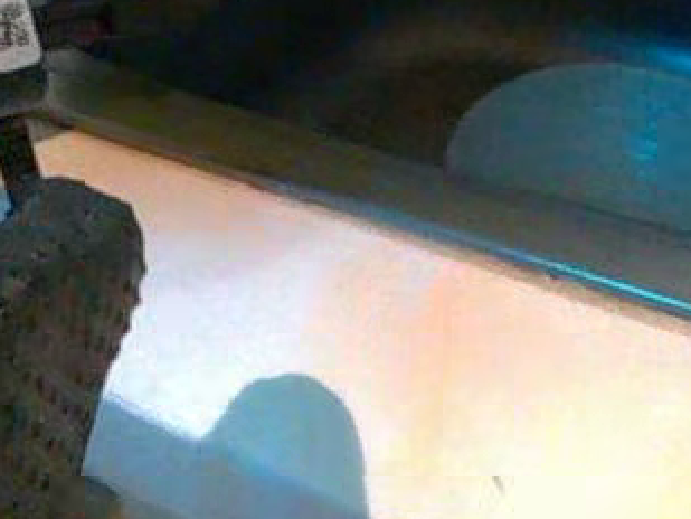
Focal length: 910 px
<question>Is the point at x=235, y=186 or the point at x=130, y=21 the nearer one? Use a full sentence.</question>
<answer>Between the point at x=235, y=186 and the point at x=130, y=21, the one that comes first in depth is the point at x=130, y=21.</answer>
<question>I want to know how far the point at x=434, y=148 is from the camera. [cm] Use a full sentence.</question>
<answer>The point at x=434, y=148 lies at roughly 52.1 centimeters from the camera.</answer>
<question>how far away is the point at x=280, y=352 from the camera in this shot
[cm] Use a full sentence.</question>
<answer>The distance from the camera to the point at x=280, y=352 is 19.8 centimeters.</answer>
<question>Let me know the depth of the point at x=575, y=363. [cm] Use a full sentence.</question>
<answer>The point at x=575, y=363 has a depth from the camera of 18.4 centimeters.</answer>
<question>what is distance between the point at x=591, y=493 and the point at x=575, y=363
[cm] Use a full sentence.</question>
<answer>The 3D distance between the point at x=591, y=493 and the point at x=575, y=363 comes to 2.9 centimeters.</answer>
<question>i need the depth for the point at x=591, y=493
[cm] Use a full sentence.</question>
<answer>In this image, the depth of the point at x=591, y=493 is roughly 16.3 centimeters.</answer>
